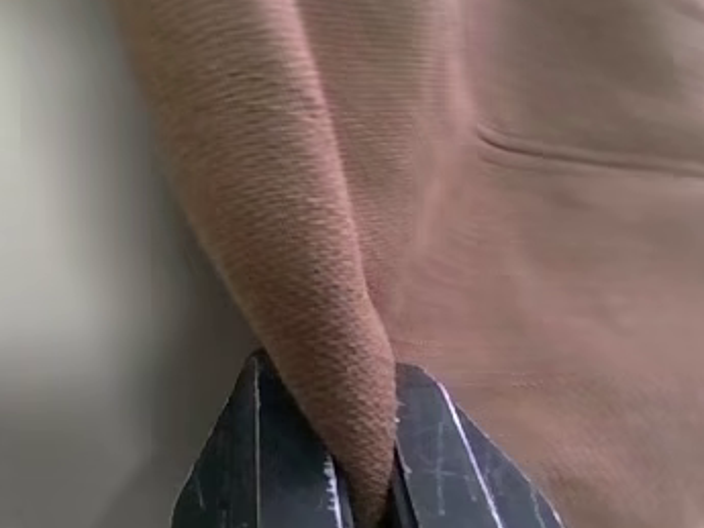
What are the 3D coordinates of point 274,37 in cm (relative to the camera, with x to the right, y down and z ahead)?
(-0.7, -2.1, 7.7)

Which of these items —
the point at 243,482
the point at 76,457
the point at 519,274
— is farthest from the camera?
the point at 519,274

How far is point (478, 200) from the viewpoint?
131mm

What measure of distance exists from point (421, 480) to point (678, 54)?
129mm

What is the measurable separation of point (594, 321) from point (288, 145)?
0.251 feet

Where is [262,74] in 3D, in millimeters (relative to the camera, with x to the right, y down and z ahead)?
(-8, -17, 75)

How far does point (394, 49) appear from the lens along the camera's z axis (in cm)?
10.8

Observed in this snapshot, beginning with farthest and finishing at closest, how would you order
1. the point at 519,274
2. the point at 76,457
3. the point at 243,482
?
the point at 519,274, the point at 76,457, the point at 243,482

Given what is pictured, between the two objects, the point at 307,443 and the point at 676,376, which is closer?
the point at 307,443

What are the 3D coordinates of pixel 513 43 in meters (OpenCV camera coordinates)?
(0.028, -0.039, 0.151)

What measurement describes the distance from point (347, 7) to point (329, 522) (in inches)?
2.64

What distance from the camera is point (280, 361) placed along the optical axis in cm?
7.2

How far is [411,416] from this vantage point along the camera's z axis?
2.97 inches

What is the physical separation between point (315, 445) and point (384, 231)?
3.9 cm

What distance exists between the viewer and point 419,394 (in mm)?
78

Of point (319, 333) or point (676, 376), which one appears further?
point (676, 376)

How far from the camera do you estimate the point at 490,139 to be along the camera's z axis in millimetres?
139

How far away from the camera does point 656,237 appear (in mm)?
151

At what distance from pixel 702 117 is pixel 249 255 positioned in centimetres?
12.3

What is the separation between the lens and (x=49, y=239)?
9.6 centimetres

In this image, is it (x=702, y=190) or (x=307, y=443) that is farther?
(x=702, y=190)

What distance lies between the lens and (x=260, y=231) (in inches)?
2.89

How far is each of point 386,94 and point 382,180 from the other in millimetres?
12
